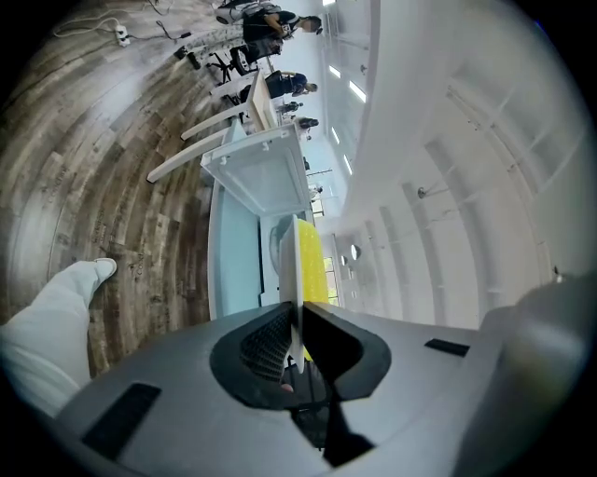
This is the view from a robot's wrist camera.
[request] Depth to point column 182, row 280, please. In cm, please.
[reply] around 86.1 cm
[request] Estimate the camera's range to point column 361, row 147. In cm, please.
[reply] around 231.5 cm
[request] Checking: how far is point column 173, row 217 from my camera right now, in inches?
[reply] around 33.7 in
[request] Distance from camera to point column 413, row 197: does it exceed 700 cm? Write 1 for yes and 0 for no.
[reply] 0
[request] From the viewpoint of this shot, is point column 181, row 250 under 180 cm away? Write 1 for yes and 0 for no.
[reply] 1
